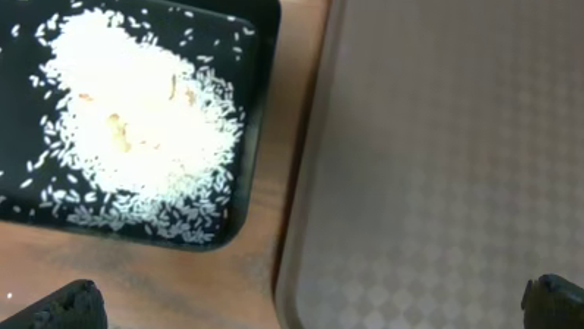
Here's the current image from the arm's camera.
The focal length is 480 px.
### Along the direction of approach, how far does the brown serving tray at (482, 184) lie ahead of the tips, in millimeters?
To be level with the brown serving tray at (482, 184), the gripper must still advance 236 millimeters.

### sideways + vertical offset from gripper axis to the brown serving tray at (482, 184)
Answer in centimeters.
Aligning the claw with the brown serving tray at (482, 184) in the end effector's frame takes 12.8 centimeters to the right and 12.0 centimeters down.

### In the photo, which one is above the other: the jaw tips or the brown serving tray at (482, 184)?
In the photo, the brown serving tray at (482, 184) is above the jaw tips.

